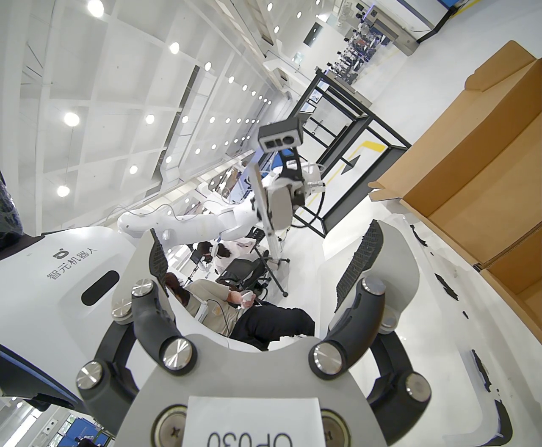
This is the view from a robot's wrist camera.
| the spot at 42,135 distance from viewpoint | 2.59 m |
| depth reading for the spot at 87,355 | 0.27 m |
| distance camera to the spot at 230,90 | 5.11 m |
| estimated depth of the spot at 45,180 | 2.98 m |
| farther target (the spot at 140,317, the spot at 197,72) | the spot at 197,72 |
